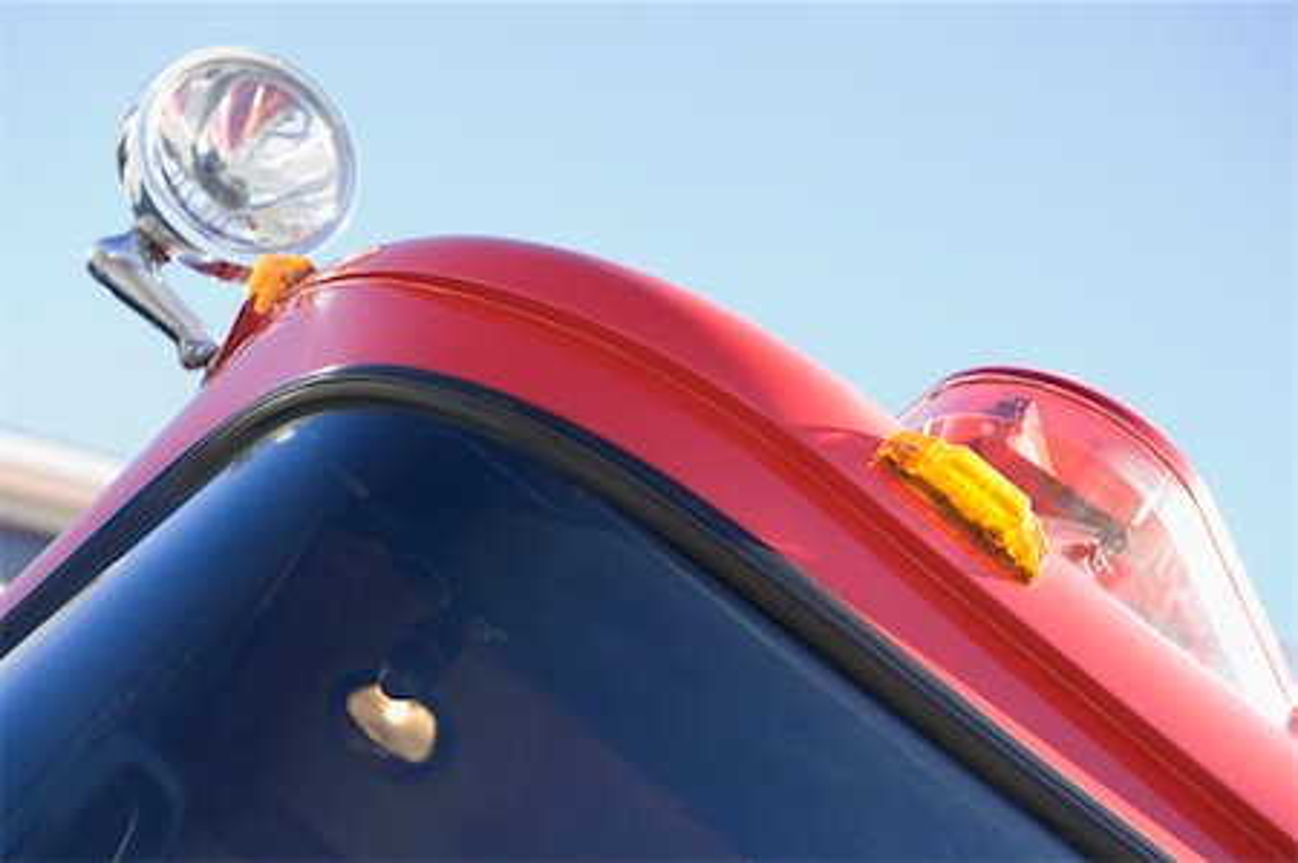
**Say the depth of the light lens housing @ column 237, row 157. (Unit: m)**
1.946m

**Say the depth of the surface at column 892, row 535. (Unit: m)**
1.580m

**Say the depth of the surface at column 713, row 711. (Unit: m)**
1.514m

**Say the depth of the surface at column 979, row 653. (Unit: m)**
1.555m

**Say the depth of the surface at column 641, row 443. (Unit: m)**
1.586m

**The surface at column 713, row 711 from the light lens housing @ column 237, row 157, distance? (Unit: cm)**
62.8cm

